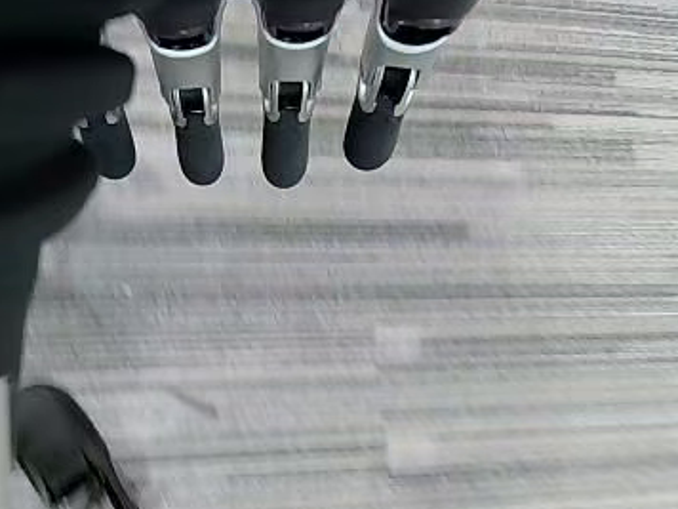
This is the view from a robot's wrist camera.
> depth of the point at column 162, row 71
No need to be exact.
156 mm
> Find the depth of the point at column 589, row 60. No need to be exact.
758 mm
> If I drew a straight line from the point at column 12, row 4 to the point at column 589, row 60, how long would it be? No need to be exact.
794 mm
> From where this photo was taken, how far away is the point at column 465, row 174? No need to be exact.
653 mm
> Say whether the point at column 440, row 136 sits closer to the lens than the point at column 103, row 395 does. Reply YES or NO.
NO
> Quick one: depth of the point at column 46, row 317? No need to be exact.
477 mm
